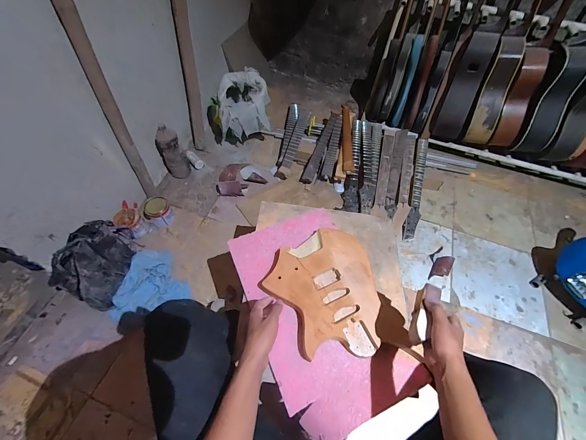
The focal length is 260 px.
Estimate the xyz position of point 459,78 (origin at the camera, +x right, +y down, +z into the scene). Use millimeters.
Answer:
(834, -708, 1312)

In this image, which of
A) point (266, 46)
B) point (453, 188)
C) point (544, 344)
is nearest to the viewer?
point (544, 344)

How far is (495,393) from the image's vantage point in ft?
1.403

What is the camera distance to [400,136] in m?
1.517

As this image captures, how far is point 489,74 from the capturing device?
1.256 metres

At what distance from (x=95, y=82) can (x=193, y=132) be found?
0.586 metres

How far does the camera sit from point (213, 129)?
1.566 metres

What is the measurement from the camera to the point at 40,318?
1018 millimetres

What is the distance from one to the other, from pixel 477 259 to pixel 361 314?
92.5 centimetres

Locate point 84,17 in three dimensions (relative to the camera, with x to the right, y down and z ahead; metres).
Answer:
(-0.640, -0.623, 0.807)

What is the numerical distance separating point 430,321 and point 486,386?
0.397ft

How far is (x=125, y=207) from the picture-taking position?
117.9 centimetres

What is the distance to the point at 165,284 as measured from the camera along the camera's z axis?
1.102m

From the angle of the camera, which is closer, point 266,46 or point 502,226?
point 502,226

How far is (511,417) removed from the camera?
404mm

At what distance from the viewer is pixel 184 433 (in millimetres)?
390

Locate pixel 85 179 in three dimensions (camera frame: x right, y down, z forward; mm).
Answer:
(-816, -160, 1032)

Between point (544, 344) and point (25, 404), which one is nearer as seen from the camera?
point (25, 404)

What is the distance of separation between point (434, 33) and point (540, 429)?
63.61 inches

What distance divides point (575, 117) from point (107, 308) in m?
2.255

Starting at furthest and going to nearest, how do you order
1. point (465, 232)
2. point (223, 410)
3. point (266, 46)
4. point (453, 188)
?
point (266, 46) → point (453, 188) → point (465, 232) → point (223, 410)

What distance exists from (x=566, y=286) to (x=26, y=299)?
2.191 m

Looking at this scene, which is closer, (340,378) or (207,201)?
(340,378)
